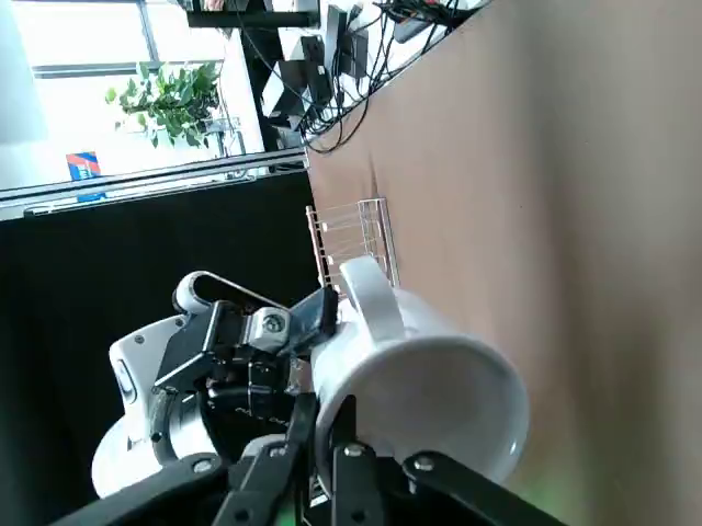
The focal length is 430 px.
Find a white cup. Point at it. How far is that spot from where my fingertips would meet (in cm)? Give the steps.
Where the fingertips would meet: pixel (329, 413), depth: about 15.6 cm
White cup: pixel (432, 389), depth: about 17.7 cm
Forward = object depth - fingertip depth = 17.7 - 15.6 = 2.1 cm
Right of the fingertips: about 4.2 cm
Down from the fingertips: about -0.2 cm
Total distance = sqrt(forward^2 + right^2 + down^2) = sqrt(2.1^2 + 4.2^2 + (-0.2)^2) = 4.7 cm
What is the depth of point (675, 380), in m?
0.484
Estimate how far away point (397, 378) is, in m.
0.177
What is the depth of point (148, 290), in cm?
132.6
